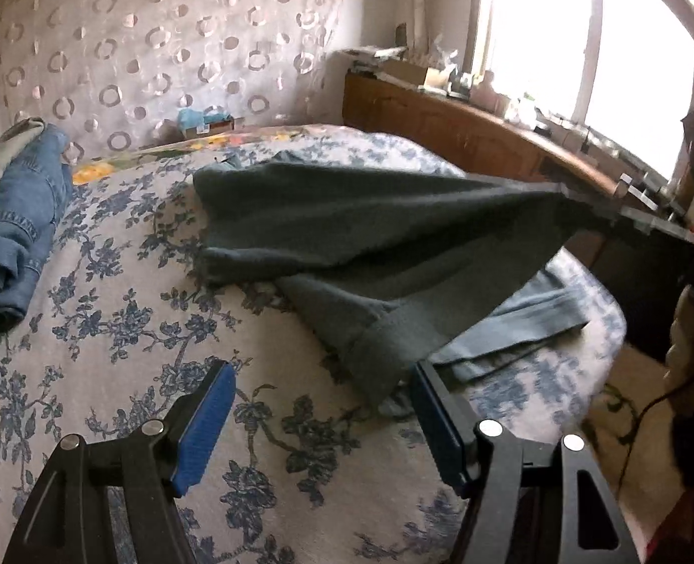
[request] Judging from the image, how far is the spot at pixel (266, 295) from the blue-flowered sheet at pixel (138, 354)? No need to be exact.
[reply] roughly 3 in
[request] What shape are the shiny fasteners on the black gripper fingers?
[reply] round
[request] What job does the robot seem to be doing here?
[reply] It seems to be folding a dark grey-green garment on a bed.
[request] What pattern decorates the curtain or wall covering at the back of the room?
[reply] rings and dots
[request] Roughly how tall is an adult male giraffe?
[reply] about 5 to 5.5 metres
